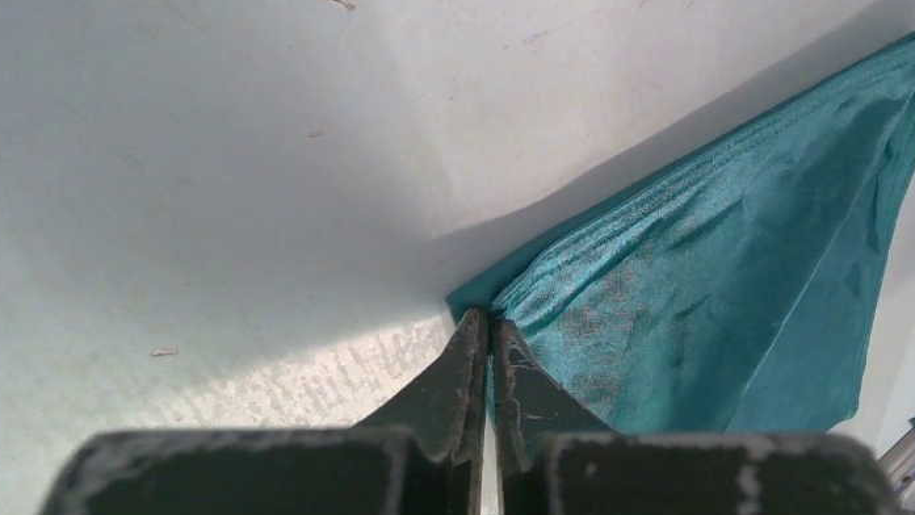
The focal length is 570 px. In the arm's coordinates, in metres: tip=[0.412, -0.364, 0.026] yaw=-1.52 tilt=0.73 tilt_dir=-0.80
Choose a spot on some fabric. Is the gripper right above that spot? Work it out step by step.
Fabric: at (689, 300)
Spot straight below the gripper: (468, 311)
Error right in the image ≈ 0.090 m
Error up in the image ≈ -0.022 m
Image right, in the arm's axes = (cos(yaw), sin(yaw)) = (cos(-1.52), sin(-1.52)) = (0.051, -0.999)
Image up, in the arm's axes = (-sin(yaw), cos(yaw)) = (0.999, 0.051)
Move = error right * image right + error up * image up = 0.090 * (0.051, -0.999) + (-0.022) * (0.999, 0.051) = (-0.017, -0.091) m
New position = tip + move = (0.412, -0.364) + (-0.017, -0.091) = (0.395, -0.455) m
Length of the move = sqrt((-0.017)^2 + (-0.091)^2) = 0.093 m
Lined up (within 0.02 m)? 0.093 >= 0.02, so no
